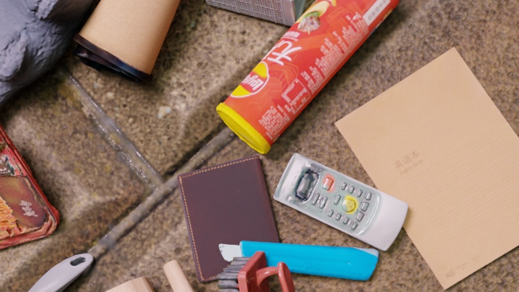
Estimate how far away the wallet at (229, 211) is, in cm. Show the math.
Edge pixels: (190, 172), (216, 279)
Actual size ~ 11.9 cm
Size in pixels = sqrt((216 - 190)**2 + (279 - 172)**2) = 110 px
Focal length ~ 620 px
Distance from the camera = focal length * actual size / size in pixels = 620 * 11.9 / 110 = 67.1 cm
